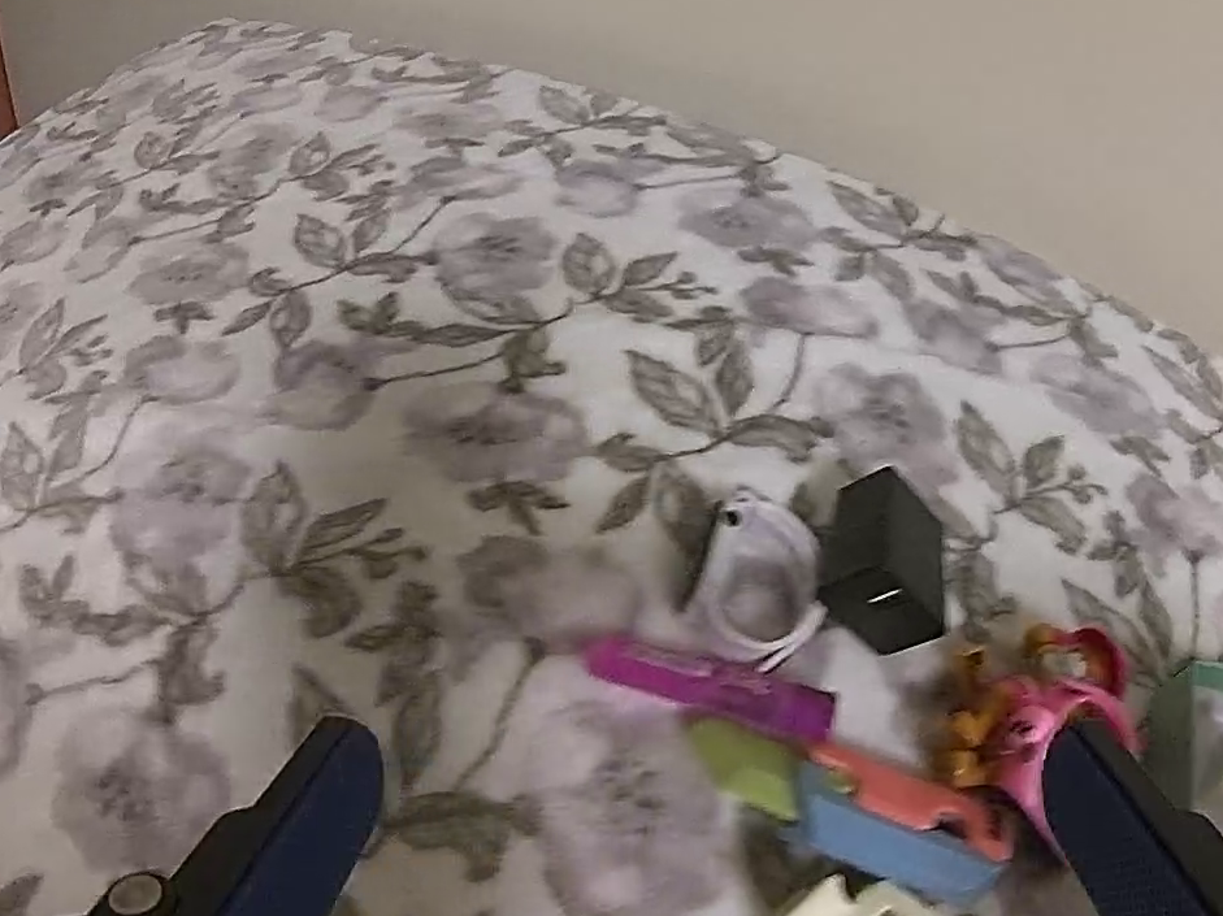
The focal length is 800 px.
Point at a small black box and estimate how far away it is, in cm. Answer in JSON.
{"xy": [880, 559], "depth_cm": 24.8}
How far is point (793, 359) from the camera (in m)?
0.357
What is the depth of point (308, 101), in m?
0.460
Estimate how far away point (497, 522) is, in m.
0.285
